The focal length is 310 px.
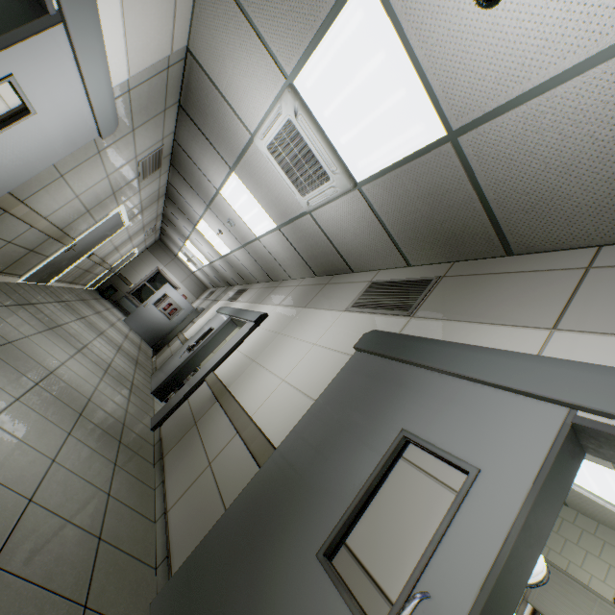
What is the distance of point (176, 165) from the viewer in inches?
222

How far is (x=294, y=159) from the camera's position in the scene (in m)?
3.11

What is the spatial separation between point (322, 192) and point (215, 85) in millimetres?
1585

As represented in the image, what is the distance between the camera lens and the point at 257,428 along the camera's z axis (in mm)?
2682

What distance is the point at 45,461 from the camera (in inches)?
87.8

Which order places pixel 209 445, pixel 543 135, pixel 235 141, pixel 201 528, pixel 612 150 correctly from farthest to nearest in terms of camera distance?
pixel 235 141 → pixel 209 445 → pixel 201 528 → pixel 543 135 → pixel 612 150

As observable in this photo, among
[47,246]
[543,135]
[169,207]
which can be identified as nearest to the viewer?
[543,135]

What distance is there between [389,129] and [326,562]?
8.61 ft

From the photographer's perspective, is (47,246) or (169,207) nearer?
(47,246)

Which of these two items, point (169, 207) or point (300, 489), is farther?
point (169, 207)

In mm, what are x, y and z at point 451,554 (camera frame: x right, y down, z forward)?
(531, 915, 1137)

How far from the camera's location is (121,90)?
9.59 ft

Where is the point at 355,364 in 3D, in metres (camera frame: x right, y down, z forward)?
(0.37, 0.45, 2.41)

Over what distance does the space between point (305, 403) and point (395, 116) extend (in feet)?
7.41

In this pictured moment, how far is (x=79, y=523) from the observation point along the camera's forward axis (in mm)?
2004

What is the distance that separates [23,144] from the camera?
8.02 ft

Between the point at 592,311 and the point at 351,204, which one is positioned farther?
the point at 351,204

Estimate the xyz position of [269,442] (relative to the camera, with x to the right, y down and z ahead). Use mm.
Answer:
(-298, 1059, 2412)

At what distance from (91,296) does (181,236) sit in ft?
12.1

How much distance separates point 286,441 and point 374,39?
268 cm

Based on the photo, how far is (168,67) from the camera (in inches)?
124

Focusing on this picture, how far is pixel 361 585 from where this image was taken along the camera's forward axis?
1.32 m

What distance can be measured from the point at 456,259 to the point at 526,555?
2.09 m
